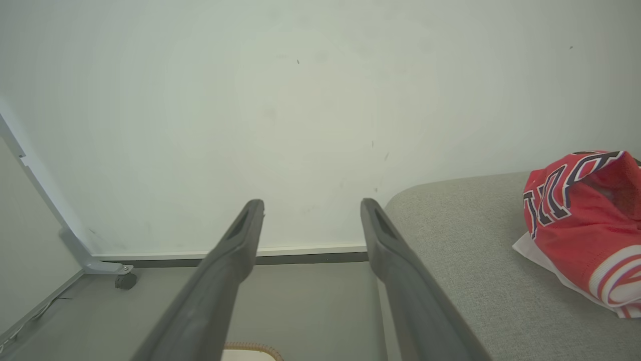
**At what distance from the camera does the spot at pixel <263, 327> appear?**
I'd estimate 0.643 m.

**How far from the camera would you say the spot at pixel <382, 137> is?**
Roughly 0.591 m.

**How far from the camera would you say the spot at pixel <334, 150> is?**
It's roughly 0.621 m from the lens.

